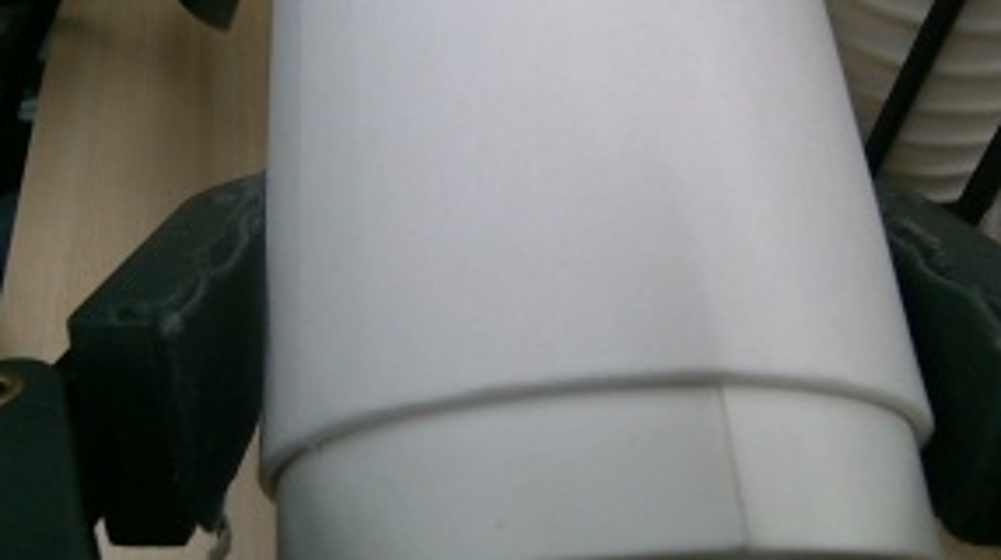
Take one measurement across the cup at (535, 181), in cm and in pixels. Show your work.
Physical span ~ 6.2 cm
Edges: (267, 181), (869, 181)
Span in pixels = 869 - 267 = 602 px
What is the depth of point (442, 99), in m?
0.069
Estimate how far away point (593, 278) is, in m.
0.061
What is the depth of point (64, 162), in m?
0.313
